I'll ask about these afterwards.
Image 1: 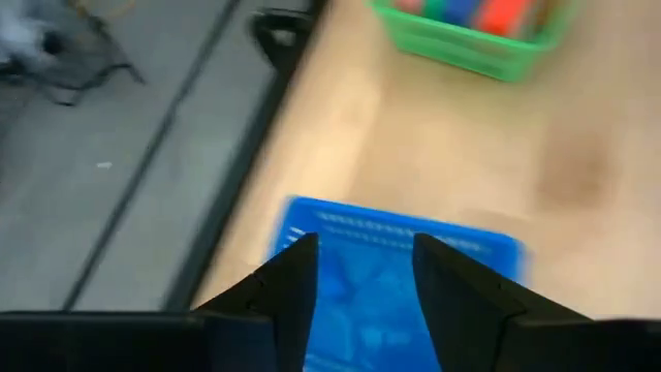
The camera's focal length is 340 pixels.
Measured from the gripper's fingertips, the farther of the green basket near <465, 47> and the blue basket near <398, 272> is the green basket.
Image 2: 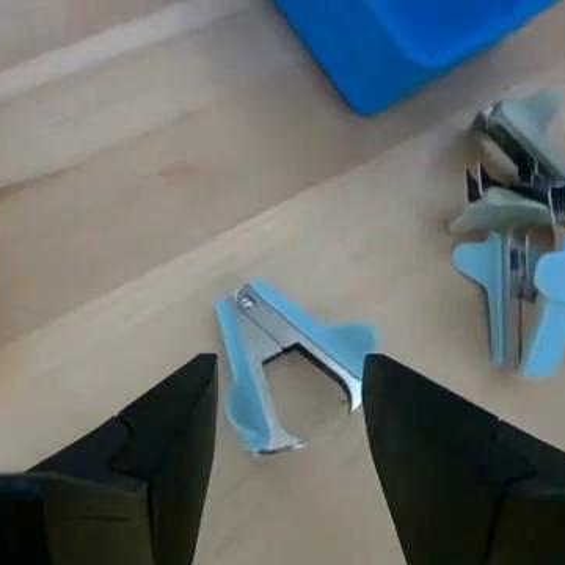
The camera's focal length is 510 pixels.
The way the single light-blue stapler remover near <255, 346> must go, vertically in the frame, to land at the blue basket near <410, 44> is up.
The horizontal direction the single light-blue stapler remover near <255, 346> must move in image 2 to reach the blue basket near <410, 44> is right.
